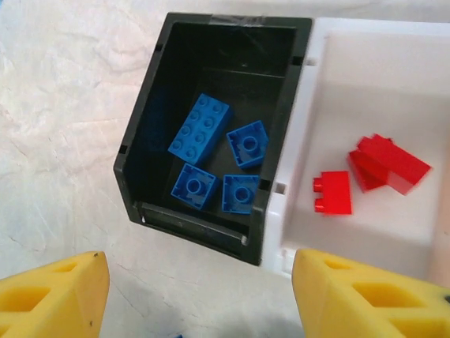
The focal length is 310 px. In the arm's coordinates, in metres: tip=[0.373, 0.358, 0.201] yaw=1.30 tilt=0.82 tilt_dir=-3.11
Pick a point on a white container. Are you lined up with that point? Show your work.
White container: at (376, 76)
Where the gripper would land if it went straight down: (261, 256)
Error right in the image ≈ 0.100 m
Error up in the image ≈ 0.134 m
Image right, in the arm's axes = (cos(yaw), sin(yaw)) = (cos(1.30), sin(1.30)) = (0.267, 0.964)
Image up, in the arm's axes = (-sin(yaw), cos(yaw)) = (-0.964, 0.267)
Move = error right · image right + error up · image up = 0.100 · (0.267, 0.964) + 0.134 · (-0.964, 0.267) = (-0.102, 0.132) m
Goal = tip + move = (0.373, 0.358) + (-0.102, 0.132) = (0.271, 0.490) m
Distance to move = √((-0.102)² + 0.132²) = 0.167 m
Lined up (within 0.02 m)? 0.167 ≥ 0.02, so no
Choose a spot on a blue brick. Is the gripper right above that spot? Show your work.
Blue brick: at (200, 132)
Where the gripper would land if it went straight down: (261, 256)
Error right in the image ≈ -0.049 m
Error up in the image ≈ 0.109 m
Image right, in the arm's axes = (cos(yaw), sin(yaw)) = (cos(1.30), sin(1.30)) = (0.267, 0.964)
Image up, in the arm's axes = (-sin(yaw), cos(yaw)) = (-0.964, 0.267)
Move = error right · image right + error up · image up = -0.049 · (0.267, 0.964) + 0.109 · (-0.964, 0.267) = (-0.118, -0.018) m
Goal = tip + move = (0.373, 0.358) + (-0.118, -0.018) = (0.255, 0.340) m
Distance to move = √((-0.118)² + (-0.018)²) = 0.119 m
Lined up (within 0.02 m)? 0.119 ≥ 0.02, so no
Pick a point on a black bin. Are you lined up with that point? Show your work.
Black bin: at (241, 61)
Where the gripper would land if it went straight down: (261, 256)
Error right in the image ≈ -0.007 m
Error up in the image ≈ 0.174 m
Image right, in the arm's axes = (cos(yaw), sin(yaw)) = (cos(1.30), sin(1.30)) = (0.267, 0.964)
Image up, in the arm's axes = (-sin(yaw), cos(yaw)) = (-0.964, 0.267)
Move = error right · image right + error up · image up = -0.007 · (0.267, 0.964) + 0.174 · (-0.964, 0.267) = (-0.170, 0.040) m
Goal = tip + move = (0.373, 0.358) + (-0.170, 0.040) = (0.203, 0.398) m
Distance to move = √((-0.170)² + 0.040²) = 0.175 m
Lined up (within 0.02 m)? 0.175 ≥ 0.02, so no
